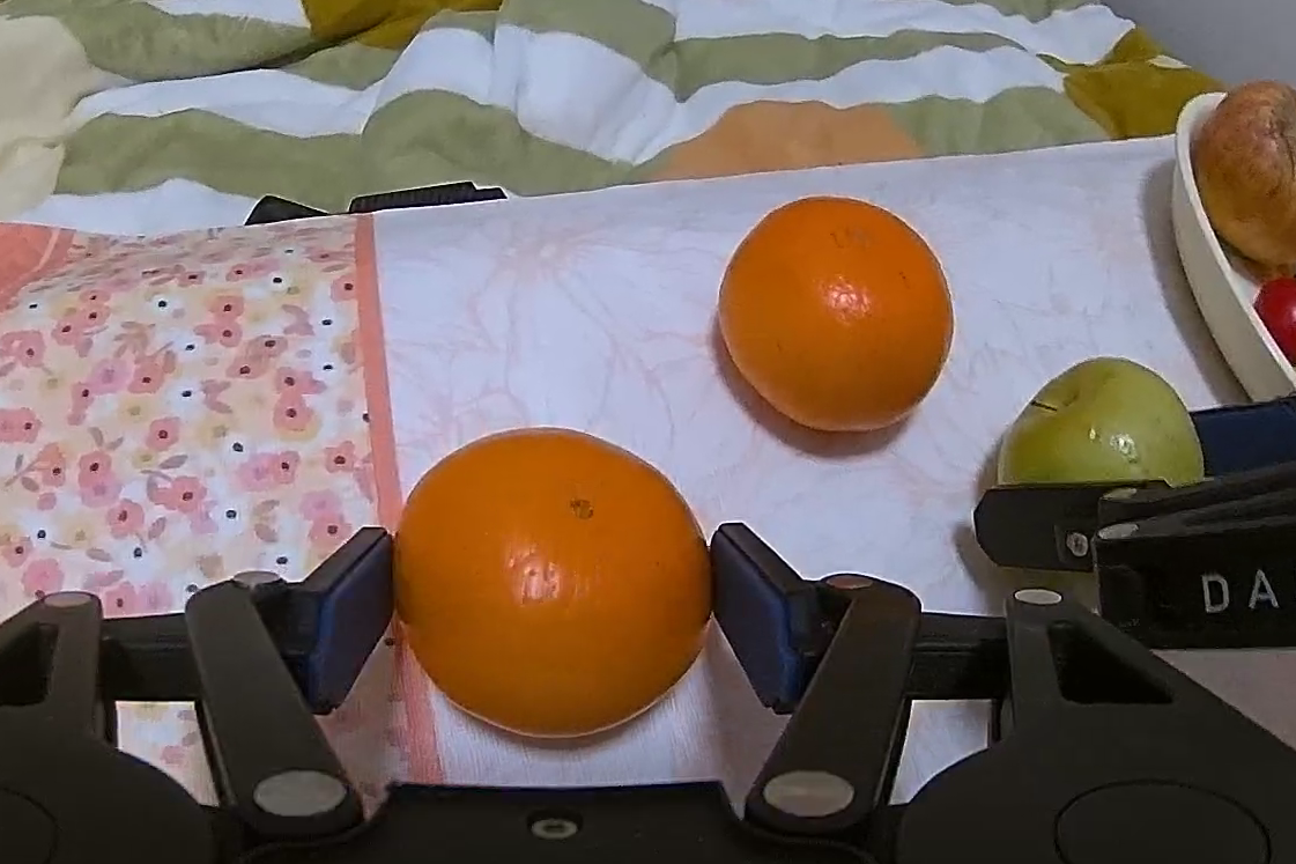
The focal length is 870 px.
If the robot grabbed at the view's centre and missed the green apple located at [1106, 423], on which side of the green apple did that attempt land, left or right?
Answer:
Left
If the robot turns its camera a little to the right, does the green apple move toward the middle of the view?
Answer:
Yes
